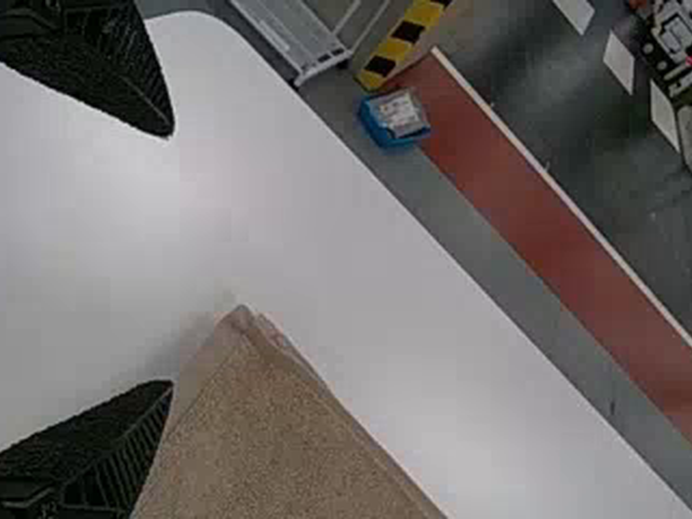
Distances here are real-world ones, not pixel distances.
* **spatial distance pixel 630,316 to pixel 115,145:** 2885mm
* **spatial distance pixel 621,27 to pixel 675,312:** 6840mm
* **spatial distance pixel 225,158 to pixel 87,247:** 121mm
* **pixel 630,316 z distance from camera:** 2567mm
* **farther from camera (pixel 621,27 vs pixel 675,312):** Pixel 621,27
* **pixel 649,485 depth value:** 464mm
* **pixel 115,145 depth (from camera):** 306mm
